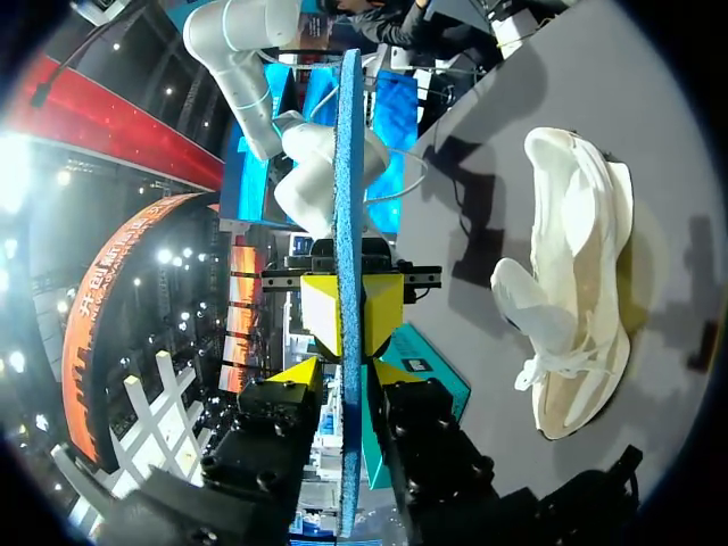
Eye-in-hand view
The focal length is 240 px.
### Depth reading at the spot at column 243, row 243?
6.00 m

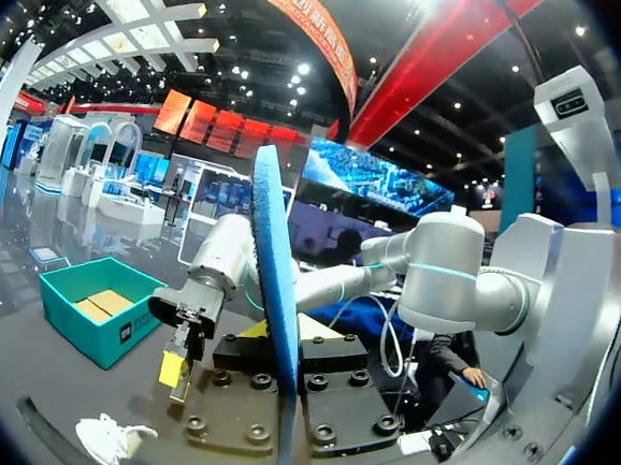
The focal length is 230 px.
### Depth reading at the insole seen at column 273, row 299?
0.07 m

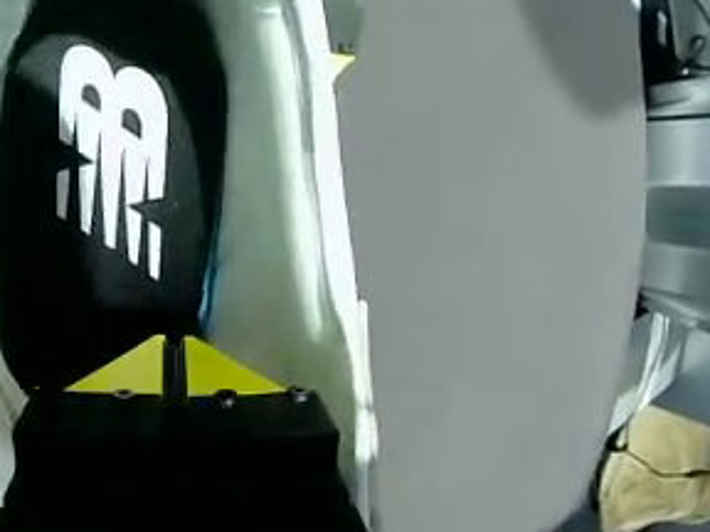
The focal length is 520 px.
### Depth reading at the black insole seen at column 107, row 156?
0.12 m

